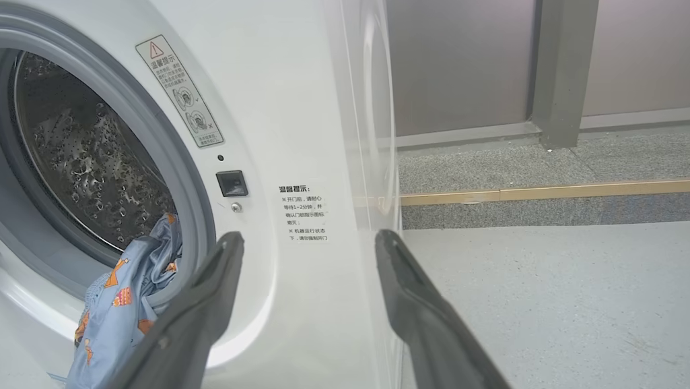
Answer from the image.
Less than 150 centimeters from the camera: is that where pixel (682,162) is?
Yes

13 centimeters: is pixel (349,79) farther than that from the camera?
Yes

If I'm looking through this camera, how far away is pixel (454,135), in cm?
116.6 centimeters

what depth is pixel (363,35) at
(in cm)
28.5 centimeters

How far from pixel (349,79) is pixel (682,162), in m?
1.066 meters

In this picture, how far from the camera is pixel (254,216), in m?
0.275 meters

